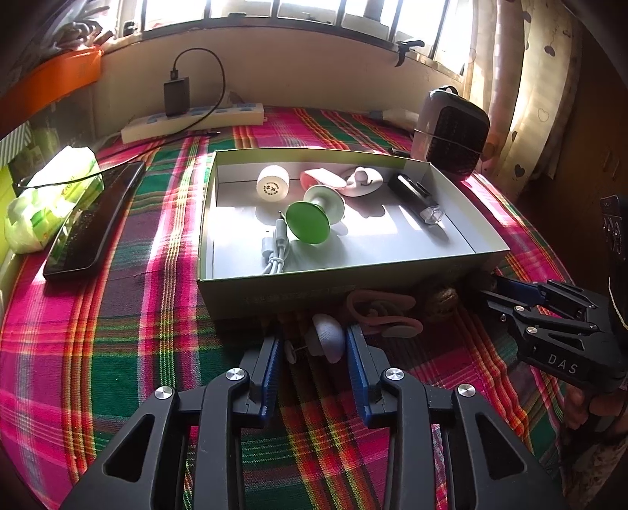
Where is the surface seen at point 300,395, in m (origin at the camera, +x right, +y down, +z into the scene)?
(-0.007, 0.065, 0.110)

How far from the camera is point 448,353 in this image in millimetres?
135

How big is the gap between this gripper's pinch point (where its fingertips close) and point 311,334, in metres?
0.016

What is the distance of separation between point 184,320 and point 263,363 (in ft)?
0.223

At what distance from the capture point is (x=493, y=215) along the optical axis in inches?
11.28

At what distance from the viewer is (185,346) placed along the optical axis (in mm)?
114

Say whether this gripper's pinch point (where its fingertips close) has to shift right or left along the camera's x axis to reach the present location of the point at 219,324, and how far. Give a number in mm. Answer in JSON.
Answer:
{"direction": "left", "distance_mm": 53}

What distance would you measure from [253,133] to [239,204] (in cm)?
19.1

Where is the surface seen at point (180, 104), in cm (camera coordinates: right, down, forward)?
(-22.1, -27.0, 28.9)

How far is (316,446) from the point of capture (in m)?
0.093

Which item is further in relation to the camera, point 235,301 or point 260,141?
point 260,141

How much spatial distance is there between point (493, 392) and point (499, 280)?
0.317 ft

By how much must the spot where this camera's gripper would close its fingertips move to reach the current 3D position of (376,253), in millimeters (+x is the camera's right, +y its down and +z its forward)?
(48, -45, 51)

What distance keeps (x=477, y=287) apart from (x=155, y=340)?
8.59 inches

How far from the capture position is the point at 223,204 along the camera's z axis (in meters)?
0.190

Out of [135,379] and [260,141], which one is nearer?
[135,379]

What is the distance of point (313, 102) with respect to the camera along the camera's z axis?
0.462 metres

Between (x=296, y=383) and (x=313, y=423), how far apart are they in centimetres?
2.3

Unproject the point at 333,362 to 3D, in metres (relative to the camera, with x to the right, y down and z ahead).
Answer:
(0.009, 0.046, 0.110)

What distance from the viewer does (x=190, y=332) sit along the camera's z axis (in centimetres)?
12.0

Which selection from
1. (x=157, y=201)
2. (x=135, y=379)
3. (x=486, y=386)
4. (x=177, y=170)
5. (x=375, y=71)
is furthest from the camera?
(x=375, y=71)

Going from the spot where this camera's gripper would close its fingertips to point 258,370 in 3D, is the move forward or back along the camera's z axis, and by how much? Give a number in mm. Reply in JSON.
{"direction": "back", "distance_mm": 50}

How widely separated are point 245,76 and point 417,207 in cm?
44.1

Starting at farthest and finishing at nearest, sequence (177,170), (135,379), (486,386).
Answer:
(177,170) > (486,386) > (135,379)

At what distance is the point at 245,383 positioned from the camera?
75mm

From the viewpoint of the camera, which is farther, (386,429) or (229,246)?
(229,246)

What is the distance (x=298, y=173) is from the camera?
0.224 metres
